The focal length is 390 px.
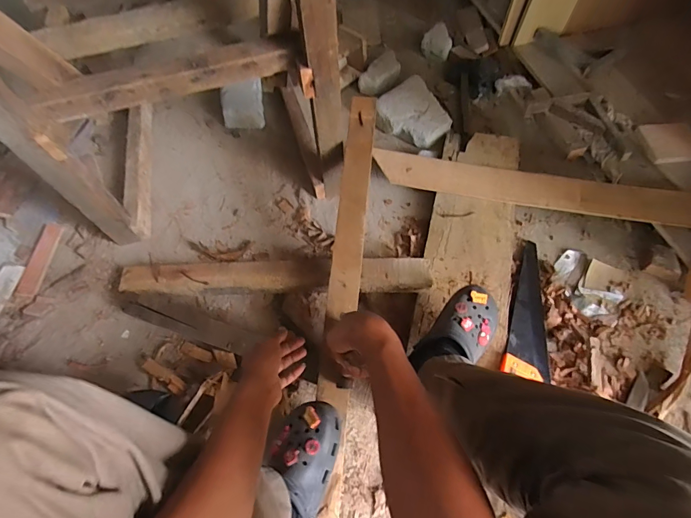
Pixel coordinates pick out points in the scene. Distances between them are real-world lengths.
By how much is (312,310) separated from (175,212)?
45.6cm

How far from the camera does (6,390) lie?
264mm

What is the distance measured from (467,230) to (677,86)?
0.741m

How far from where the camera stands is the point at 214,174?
1.034 metres

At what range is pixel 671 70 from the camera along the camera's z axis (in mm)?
1023

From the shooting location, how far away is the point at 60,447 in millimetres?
269

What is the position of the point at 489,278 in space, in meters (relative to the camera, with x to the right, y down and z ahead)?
(0.309, 0.041, 0.830)

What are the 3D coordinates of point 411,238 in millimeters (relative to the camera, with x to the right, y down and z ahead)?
(155, -48, 910)

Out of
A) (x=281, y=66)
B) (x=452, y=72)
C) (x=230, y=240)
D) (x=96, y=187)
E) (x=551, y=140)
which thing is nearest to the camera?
(x=281, y=66)

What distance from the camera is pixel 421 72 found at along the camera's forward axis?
122.0 centimetres

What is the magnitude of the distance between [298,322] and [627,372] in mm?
661

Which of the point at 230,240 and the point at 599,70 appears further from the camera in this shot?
the point at 599,70

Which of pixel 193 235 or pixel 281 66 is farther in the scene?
pixel 193 235

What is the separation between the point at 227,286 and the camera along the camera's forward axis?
82.6 cm

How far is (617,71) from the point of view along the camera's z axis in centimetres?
106.5

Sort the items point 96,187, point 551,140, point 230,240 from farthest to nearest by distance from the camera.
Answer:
1. point 551,140
2. point 230,240
3. point 96,187

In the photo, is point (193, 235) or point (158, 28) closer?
point (158, 28)

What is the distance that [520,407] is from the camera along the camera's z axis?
374 mm

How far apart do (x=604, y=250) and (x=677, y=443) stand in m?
0.758

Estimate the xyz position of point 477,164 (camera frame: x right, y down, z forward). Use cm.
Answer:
(33.5, -24.0, 98.2)

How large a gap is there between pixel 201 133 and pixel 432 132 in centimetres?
65.6

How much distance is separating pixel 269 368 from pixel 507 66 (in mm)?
1189

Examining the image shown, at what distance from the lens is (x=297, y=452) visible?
58.3 cm
